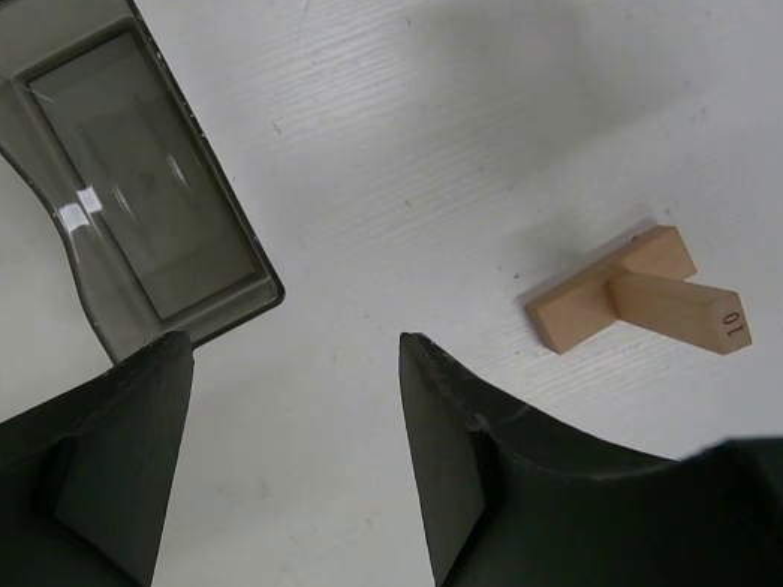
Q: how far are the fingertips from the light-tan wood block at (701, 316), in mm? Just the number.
197

